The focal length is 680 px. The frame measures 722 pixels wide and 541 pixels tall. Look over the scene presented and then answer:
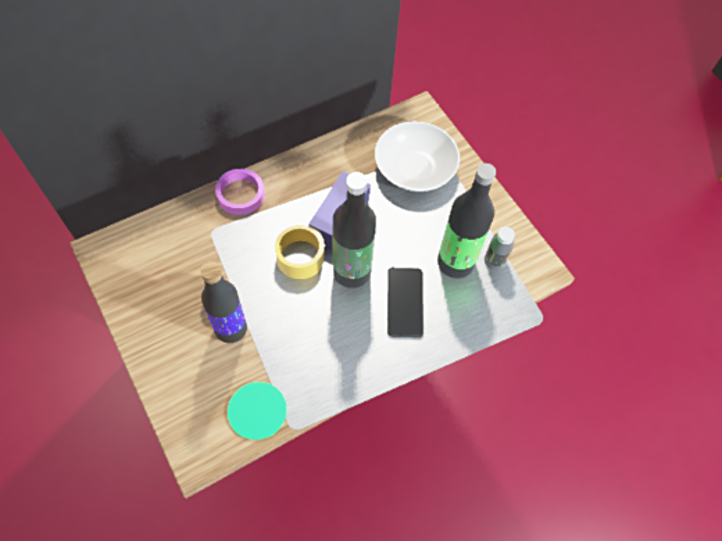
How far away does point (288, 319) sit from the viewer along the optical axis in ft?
4.129

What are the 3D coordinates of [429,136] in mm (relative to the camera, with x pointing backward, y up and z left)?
(-1437, 285, -146)

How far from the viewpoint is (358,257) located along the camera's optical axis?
1.185 metres

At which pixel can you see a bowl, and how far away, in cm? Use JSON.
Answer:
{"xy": [417, 156], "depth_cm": 143.7}

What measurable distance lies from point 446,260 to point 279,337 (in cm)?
34.1

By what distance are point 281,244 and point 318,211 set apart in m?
0.096

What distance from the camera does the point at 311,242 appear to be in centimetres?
132.7

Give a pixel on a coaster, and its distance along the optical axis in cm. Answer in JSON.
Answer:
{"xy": [257, 411], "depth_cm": 117.4}

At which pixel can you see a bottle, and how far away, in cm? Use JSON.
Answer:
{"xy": [222, 304], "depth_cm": 110.1}

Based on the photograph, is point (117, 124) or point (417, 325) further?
point (117, 124)

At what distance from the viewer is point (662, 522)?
6.459 feet

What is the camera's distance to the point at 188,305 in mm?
1265

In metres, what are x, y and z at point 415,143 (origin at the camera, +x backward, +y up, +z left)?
(-1.444, 0.271, -0.117)

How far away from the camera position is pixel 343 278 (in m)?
1.264

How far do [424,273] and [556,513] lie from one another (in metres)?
1.066

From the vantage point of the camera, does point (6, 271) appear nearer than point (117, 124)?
No

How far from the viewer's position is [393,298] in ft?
4.187

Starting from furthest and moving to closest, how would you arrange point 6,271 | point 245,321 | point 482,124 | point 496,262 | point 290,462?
point 482,124, point 6,271, point 290,462, point 496,262, point 245,321

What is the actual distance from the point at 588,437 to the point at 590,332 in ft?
1.174

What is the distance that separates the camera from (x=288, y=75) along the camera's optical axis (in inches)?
58.44
